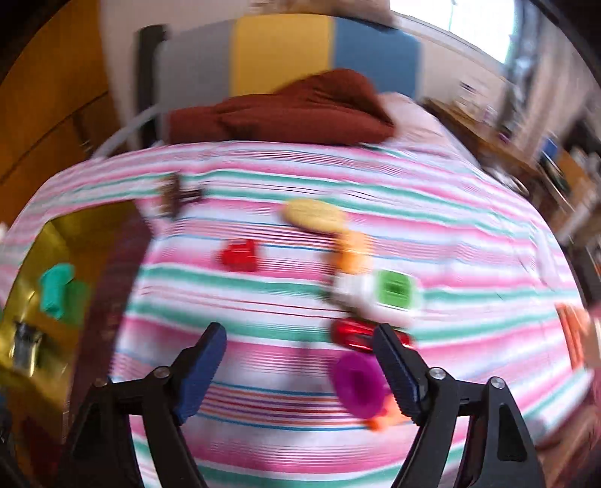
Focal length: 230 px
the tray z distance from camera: 17 cm
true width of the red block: 4 cm
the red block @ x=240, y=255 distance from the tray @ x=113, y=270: 14 cm
